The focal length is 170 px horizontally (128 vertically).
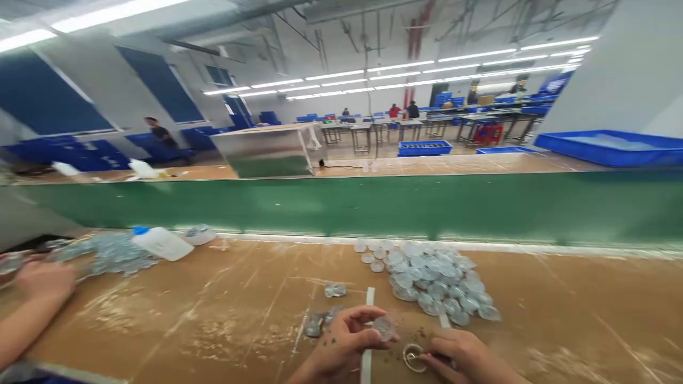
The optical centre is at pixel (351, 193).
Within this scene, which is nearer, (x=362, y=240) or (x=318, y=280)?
(x=318, y=280)

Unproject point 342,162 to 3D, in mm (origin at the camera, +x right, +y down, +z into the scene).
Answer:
(-67, -316, 1284)

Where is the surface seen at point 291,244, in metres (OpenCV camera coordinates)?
(-0.201, 0.235, 0.569)

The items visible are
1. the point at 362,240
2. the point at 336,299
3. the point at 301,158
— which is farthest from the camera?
the point at 301,158

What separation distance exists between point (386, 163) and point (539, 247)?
0.880 m

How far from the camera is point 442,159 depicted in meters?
1.216

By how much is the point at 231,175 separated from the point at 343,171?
1041mm

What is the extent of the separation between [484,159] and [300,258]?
1.369 m

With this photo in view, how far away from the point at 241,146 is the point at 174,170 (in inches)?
44.20

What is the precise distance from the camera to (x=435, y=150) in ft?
6.948

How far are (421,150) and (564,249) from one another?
187.3 centimetres

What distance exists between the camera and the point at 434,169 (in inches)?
42.65

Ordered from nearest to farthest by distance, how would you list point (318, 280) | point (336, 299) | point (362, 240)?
point (336, 299)
point (318, 280)
point (362, 240)

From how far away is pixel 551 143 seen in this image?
117.0 centimetres

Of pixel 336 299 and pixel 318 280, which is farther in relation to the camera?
pixel 318 280

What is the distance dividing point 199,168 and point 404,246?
203.7cm

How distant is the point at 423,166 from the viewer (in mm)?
1122

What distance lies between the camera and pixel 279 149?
106.0 cm

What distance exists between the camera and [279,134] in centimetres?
100.7

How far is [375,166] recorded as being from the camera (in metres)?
1.105

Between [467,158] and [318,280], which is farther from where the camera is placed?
[467,158]

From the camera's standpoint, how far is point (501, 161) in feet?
3.604

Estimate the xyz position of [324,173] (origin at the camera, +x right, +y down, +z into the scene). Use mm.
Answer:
(-188, -185, 1186)
